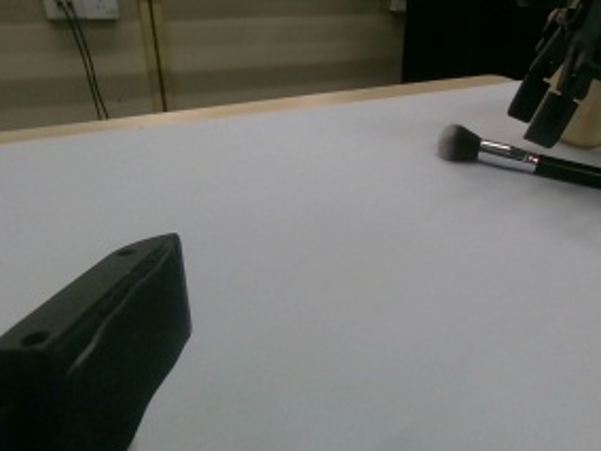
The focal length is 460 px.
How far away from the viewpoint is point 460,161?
15.68 inches

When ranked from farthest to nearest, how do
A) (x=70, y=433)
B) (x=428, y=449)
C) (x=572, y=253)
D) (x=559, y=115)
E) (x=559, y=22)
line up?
1. (x=559, y=22)
2. (x=559, y=115)
3. (x=572, y=253)
4. (x=428, y=449)
5. (x=70, y=433)

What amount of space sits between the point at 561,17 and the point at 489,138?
0.444ft

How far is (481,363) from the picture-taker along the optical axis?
20.7cm

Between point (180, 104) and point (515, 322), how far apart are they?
4.998 ft

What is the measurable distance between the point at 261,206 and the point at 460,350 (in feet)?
0.55

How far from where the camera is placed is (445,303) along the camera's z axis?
241 millimetres

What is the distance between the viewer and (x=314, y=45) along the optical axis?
171.2 cm

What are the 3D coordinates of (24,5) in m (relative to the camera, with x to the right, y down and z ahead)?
(-0.693, -0.559, 1.248)

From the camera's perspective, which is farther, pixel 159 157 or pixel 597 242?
pixel 159 157

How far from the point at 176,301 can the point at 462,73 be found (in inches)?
63.73

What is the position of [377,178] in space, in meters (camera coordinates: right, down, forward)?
(0.063, -0.037, 0.364)

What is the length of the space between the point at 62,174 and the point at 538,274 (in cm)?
33.7

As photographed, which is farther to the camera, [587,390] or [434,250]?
[434,250]

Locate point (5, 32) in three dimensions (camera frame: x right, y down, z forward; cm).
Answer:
(-74.4, -49.1, 126.0)

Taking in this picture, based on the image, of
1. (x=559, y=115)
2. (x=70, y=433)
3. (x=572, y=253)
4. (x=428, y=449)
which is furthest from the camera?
(x=559, y=115)

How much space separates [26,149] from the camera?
1.293 ft

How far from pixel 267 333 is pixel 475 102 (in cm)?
44.6

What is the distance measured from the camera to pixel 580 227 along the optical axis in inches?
12.06

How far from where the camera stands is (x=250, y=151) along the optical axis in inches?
15.97

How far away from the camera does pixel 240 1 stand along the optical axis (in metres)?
1.51

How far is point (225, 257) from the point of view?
27.6 centimetres

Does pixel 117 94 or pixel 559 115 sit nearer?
pixel 559 115
